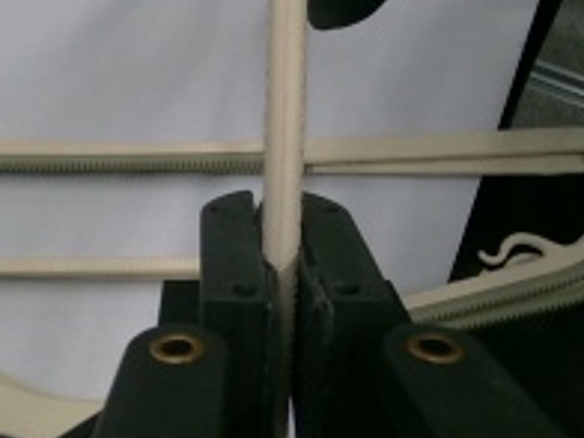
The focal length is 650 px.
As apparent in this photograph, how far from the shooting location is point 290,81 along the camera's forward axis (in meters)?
0.079

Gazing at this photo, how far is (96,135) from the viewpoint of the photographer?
268 millimetres

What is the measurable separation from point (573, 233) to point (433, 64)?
0.338 feet

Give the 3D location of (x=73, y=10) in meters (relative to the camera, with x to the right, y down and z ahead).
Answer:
(-0.109, -0.104, 0.309)

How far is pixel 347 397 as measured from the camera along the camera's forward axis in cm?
7.6

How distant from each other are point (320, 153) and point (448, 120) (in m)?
0.065

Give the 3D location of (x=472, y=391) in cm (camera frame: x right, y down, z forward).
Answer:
(1.7, 1.6, 6.4)

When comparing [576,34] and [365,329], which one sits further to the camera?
[576,34]

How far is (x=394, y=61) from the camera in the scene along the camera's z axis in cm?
31.9

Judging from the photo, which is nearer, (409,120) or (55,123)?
(55,123)

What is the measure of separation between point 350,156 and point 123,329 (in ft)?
0.395

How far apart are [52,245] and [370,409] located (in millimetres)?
189

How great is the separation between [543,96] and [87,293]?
1149 mm

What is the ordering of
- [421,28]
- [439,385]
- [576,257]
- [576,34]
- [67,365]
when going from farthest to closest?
[576,34]
[421,28]
[576,257]
[67,365]
[439,385]

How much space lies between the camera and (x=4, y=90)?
0.275 m

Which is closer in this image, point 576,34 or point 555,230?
point 555,230

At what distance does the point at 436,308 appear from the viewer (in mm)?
242

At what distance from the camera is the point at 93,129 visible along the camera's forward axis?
27.0 cm

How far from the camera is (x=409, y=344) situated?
2.78 inches

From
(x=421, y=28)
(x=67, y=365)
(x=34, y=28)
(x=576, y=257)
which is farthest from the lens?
(x=421, y=28)

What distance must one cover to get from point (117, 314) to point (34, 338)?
30mm

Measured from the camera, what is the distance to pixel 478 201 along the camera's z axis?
27.9 centimetres

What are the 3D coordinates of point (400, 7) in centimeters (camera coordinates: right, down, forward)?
(5.5, -10.9, 34.3)
